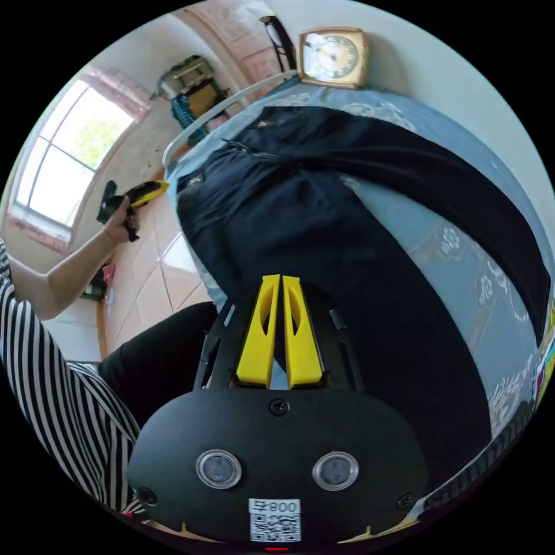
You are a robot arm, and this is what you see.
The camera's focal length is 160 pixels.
Question: Checking: how far is point 241,244 from my camera right now?
Answer: ~10.7 in.

Question: If I'm looking through this camera, how far away is point 306,376?
Answer: ~2.4 in.

Question: distance from point 244,183 to point 361,184?
Answer: ~9.3 in.

Question: I want to know how far point 306,376 is from point 301,199.
Answer: ~10.5 in.

Question: For this image, determine the depth of point 301,199.
Answer: ~10.1 in.

